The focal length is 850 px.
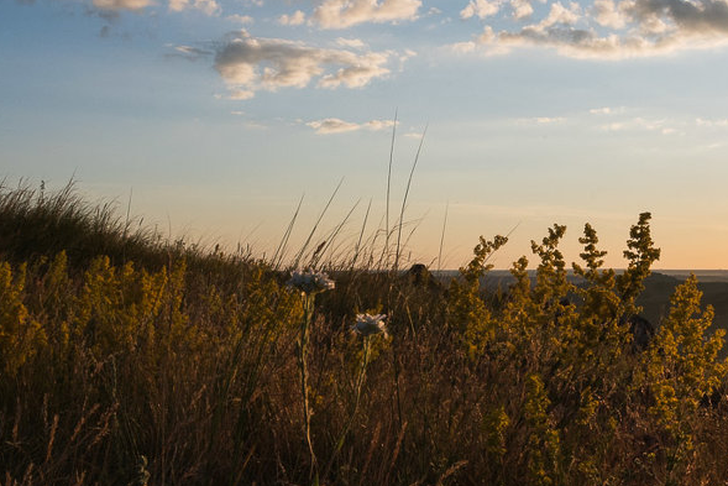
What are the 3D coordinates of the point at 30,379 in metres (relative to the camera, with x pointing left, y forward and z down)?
(1.35, 3.82, 0.55)

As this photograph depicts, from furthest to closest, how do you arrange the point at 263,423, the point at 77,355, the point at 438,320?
the point at 438,320 → the point at 77,355 → the point at 263,423

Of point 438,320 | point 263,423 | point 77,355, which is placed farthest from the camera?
point 438,320

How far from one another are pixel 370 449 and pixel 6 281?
2.26 m

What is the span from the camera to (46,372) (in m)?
3.92

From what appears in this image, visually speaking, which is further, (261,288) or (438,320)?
(438,320)

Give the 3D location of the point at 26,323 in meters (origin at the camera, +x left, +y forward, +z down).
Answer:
(1.52, 4.23, 0.36)

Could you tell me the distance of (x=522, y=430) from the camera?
11.0ft

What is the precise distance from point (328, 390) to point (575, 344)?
1.14m

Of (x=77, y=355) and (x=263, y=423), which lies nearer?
(x=263, y=423)

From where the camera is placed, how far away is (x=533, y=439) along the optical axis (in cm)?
307

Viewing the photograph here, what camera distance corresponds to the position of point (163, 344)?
424cm

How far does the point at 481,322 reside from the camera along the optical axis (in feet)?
13.8

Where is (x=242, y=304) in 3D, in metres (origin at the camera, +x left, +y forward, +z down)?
(0.84, 6.32, 0.43)

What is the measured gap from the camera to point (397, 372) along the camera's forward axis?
4.65m

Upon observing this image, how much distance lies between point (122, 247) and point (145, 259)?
369 mm

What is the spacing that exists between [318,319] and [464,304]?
2.12 metres

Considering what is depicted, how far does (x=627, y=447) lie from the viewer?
3.65 metres

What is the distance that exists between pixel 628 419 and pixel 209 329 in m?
2.16

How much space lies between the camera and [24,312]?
3.88 m

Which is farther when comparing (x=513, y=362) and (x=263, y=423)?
(x=513, y=362)

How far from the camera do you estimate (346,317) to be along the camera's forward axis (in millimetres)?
7309

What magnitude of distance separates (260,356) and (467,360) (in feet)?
4.27
